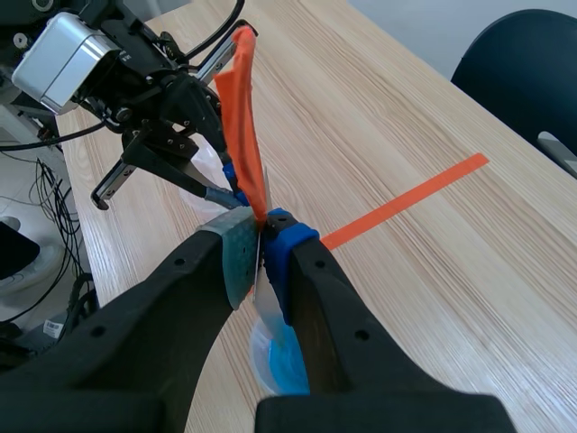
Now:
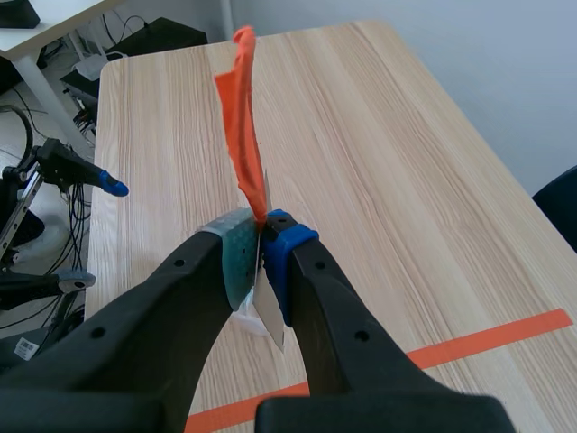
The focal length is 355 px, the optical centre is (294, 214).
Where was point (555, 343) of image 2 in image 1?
[477, 179]
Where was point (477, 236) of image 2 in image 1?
[402, 118]
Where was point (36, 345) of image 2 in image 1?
[61, 325]
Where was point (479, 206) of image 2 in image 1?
[400, 94]
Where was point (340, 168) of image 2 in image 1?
[276, 97]
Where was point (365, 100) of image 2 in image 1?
[287, 36]
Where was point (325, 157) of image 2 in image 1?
[261, 92]
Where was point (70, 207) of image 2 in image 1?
[58, 223]
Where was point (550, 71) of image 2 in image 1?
out of view
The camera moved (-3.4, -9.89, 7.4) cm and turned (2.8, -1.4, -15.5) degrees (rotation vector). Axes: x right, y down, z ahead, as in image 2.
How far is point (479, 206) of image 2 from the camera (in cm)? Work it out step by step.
Same point in image 1: (400, 94)
Lens distortion: small
With the camera's turn undone = (400, 94) rotated by (-2.8, 1.4, 15.5) degrees = (434, 145)
Shift in y = 145 - 206 = -61 px
Pixels from centre = 145 - 214 = -69 px
Depth = (focal length * move down - pixels from centre * move ahead) / shift = (355 * (-9.89) - (-69) * 7.4) / (-61) = (-3510.95 - (-510.6)) / (-61) = -3000.35 / (-61) = 49.2 cm
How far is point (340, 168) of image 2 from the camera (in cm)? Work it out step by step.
Same point in image 1: (276, 97)
Lens distortion: small
With the camera's turn undone = (276, 97) rotated by (-2.8, 1.4, 15.5) degrees = (314, 116)
Shift in y = 116 - 168 = -52 px
Pixels from centre = 116 - 214 = -98 px
Depth = (focal length * move down - pixels from centre * move ahead) / shift = (355 * (-9.89) - (-98) * 7.4) / (-52) = (-3510.95 - (-725.2)) / (-52) = -2785.75 / (-52) = 53.6 cm
